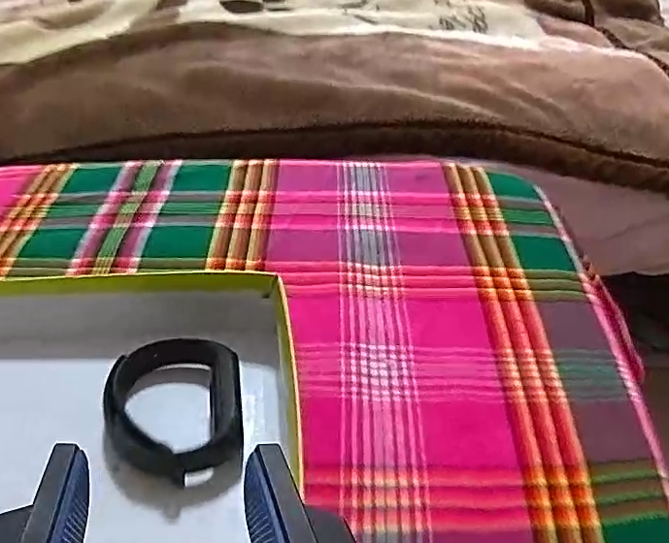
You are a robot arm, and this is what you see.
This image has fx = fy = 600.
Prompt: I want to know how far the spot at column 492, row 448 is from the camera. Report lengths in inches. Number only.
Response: 8.9

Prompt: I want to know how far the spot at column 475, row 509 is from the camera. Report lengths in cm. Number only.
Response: 20.3

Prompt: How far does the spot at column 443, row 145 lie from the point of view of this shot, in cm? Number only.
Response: 67.1

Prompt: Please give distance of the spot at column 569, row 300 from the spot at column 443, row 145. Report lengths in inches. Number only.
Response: 15.7

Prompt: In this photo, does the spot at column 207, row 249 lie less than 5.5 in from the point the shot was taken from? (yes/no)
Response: No

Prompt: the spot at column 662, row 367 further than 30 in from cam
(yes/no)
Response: Yes

